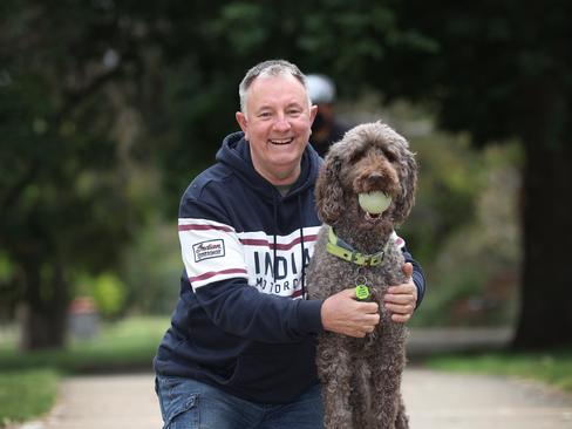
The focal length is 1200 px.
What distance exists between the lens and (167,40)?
18.6 meters

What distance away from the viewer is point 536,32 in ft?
50.1

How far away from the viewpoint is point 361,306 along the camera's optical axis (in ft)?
14.1

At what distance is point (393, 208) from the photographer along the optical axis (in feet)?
14.5

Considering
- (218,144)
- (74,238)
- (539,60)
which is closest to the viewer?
(539,60)

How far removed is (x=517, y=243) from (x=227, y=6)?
72.5 ft

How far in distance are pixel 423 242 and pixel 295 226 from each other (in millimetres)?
31628

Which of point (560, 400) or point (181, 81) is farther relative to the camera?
point (181, 81)

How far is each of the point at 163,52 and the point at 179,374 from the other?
46.7 ft

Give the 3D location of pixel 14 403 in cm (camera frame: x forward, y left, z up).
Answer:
(1009, 228, -159)

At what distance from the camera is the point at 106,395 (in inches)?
452

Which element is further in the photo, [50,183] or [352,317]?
[50,183]

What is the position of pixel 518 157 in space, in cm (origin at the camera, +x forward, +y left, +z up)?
(3005, -586, 143)

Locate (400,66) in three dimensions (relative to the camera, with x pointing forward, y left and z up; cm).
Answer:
(1691, -162, 210)

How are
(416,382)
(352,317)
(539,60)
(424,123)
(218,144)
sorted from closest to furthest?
(352,317)
(416,382)
(539,60)
(218,144)
(424,123)

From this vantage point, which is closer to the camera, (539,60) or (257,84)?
(257,84)

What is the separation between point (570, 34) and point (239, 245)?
11686 mm

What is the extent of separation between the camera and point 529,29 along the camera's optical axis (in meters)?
15.2

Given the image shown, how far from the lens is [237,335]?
481cm

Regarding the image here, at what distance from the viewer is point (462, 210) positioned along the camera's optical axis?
35.5 metres

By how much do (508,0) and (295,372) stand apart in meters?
10.8

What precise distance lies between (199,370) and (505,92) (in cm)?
1152

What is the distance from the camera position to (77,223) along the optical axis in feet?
69.3
